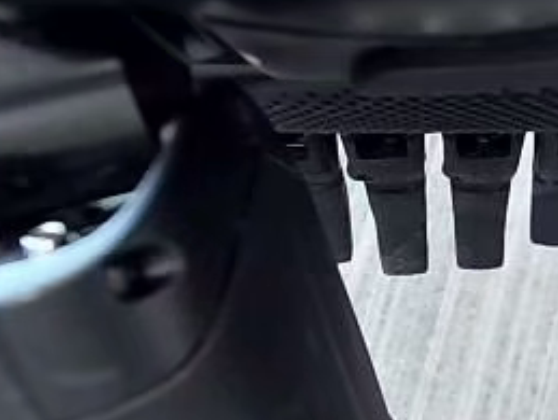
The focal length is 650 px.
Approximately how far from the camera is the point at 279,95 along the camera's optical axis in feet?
0.28

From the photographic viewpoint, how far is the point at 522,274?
636mm

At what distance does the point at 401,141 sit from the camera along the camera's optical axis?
0.12 meters

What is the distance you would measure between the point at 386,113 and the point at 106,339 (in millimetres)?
46

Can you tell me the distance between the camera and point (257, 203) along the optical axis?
70 millimetres

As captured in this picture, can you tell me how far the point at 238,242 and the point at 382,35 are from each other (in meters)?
0.03

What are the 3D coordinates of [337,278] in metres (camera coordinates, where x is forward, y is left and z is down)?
(0.081, -0.007, 0.009)

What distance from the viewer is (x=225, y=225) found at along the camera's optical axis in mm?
66

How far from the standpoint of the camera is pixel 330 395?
7.6cm

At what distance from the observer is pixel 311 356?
0.240ft

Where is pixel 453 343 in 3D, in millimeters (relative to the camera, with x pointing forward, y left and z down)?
(671, -183, 143)

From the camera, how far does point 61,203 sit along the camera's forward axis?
0.225ft

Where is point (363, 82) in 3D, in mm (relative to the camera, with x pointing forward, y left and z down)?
(69, -9, -14)

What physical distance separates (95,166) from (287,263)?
0.068 feet

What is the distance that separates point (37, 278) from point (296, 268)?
26 mm

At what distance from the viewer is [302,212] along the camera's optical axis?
76mm

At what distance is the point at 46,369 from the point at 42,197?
17mm

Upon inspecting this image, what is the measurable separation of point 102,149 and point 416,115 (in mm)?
41
